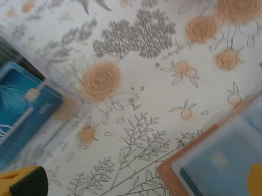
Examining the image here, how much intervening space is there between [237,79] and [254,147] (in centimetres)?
5.6

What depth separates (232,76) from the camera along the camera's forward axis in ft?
0.545

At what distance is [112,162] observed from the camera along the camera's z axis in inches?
6.89

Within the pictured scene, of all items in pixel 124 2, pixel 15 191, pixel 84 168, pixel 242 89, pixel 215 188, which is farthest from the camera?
pixel 124 2

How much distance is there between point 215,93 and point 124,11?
0.430 feet

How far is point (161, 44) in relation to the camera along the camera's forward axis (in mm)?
197

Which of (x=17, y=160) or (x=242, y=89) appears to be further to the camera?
(x=17, y=160)

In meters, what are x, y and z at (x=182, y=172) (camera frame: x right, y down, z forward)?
(0.037, 0.053, 0.148)

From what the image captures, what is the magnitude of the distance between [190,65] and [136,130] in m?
0.074

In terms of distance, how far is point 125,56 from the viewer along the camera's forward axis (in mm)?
205

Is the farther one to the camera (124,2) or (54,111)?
(124,2)

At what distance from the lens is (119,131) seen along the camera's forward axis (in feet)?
0.597

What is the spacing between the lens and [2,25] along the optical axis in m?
0.281

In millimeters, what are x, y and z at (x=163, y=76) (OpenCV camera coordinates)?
(29, -19, 185)

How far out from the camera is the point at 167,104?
0.577ft

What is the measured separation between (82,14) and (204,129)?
0.185 metres

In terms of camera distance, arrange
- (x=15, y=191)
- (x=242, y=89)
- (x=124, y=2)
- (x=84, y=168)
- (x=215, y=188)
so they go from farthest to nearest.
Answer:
(x=124, y=2) > (x=84, y=168) > (x=242, y=89) > (x=215, y=188) > (x=15, y=191)

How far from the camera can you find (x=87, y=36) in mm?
229

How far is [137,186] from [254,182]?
9.6 centimetres

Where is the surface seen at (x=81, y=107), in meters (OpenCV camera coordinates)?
(-0.047, 0.009, 0.201)

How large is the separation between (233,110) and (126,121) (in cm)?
8.8

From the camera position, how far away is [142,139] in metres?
0.173

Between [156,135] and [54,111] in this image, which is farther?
[54,111]
